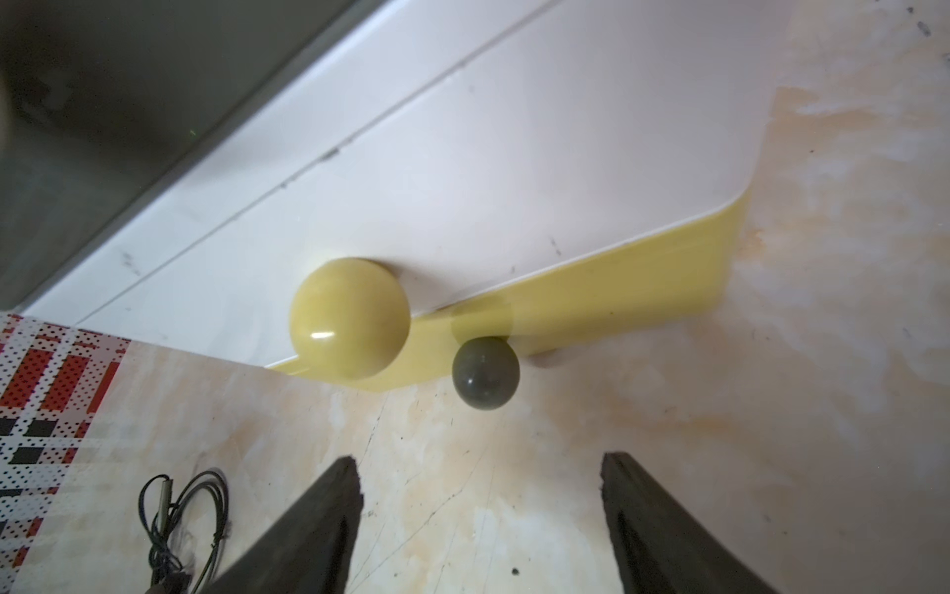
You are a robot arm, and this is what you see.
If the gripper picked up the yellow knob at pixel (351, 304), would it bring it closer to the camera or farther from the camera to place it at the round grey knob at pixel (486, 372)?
farther
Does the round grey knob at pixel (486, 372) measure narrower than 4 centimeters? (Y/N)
Y
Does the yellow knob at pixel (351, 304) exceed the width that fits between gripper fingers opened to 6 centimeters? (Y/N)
N
